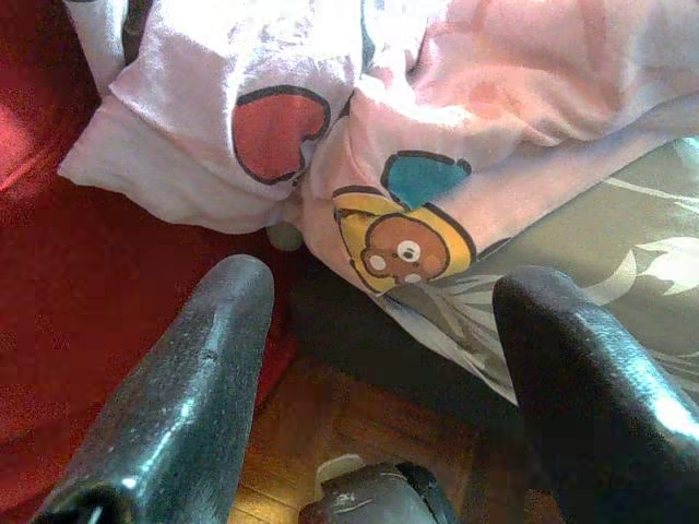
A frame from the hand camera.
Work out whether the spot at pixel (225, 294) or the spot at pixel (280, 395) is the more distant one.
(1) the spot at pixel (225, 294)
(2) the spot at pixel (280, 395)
(2) the spot at pixel (280, 395)

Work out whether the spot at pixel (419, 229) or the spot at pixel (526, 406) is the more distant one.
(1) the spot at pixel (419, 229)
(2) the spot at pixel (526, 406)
(1) the spot at pixel (419, 229)

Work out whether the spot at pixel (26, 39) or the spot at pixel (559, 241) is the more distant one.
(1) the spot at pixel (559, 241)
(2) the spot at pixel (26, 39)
(1) the spot at pixel (559, 241)

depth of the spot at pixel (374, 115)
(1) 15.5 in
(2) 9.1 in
(2) 9.1 in

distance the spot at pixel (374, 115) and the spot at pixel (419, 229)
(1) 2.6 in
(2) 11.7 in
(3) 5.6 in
(1) 2.6 in

